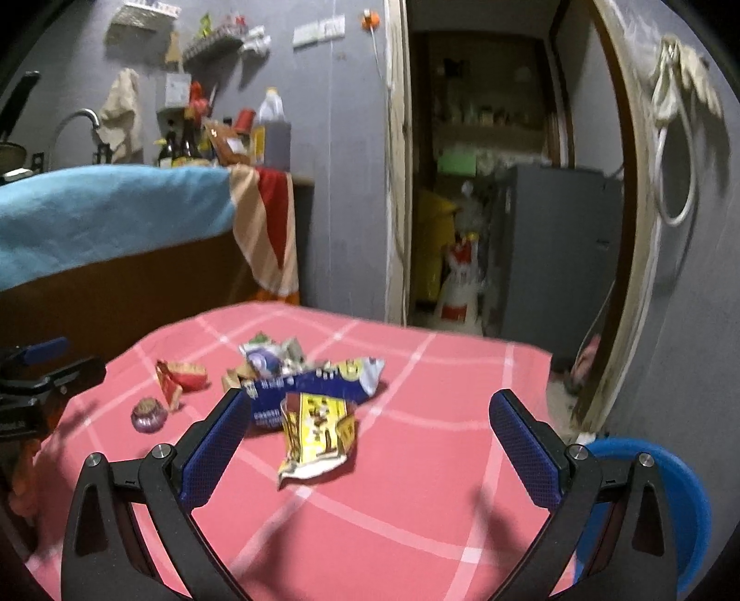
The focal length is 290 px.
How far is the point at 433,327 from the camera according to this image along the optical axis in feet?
5.021

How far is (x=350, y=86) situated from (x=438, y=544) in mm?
866

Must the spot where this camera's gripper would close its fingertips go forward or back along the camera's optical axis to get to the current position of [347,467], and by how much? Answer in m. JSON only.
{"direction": "forward", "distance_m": 0.039}

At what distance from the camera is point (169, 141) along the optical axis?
0.603 metres

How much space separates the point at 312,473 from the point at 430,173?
1.880 m

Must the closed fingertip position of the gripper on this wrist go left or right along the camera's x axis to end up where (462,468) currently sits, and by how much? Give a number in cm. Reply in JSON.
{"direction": "right", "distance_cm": 6.0}

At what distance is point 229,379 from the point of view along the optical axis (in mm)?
213

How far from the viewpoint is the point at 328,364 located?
0.301 m

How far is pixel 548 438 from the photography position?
69 mm

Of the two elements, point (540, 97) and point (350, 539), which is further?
point (540, 97)

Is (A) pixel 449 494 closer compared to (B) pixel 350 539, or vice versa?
(B) pixel 350 539

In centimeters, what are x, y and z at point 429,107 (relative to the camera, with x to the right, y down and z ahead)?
(42.4, -135.6, 154.5)

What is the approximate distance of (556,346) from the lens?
3.209 ft

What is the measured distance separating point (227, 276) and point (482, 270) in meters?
1.405

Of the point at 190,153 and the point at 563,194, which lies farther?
the point at 563,194

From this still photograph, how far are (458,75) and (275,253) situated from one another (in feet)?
6.253

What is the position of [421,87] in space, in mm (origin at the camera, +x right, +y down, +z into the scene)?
(375, -1522, 1501)

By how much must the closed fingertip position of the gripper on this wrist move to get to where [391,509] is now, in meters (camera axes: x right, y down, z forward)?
(0.013, 0.081, 0.006)

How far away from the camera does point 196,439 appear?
0.228 ft

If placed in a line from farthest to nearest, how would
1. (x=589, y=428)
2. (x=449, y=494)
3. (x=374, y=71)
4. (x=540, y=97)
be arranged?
1. (x=540, y=97)
2. (x=589, y=428)
3. (x=374, y=71)
4. (x=449, y=494)

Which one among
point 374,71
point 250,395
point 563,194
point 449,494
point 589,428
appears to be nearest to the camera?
point 449,494

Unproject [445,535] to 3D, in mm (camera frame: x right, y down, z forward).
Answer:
(43, 123, 113)

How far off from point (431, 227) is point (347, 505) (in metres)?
1.559

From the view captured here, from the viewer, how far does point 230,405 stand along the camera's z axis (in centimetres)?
9.1

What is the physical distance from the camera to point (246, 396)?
0.104 metres

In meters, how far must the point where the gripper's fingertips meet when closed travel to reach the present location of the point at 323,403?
0.083

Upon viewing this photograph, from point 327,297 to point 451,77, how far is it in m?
1.827
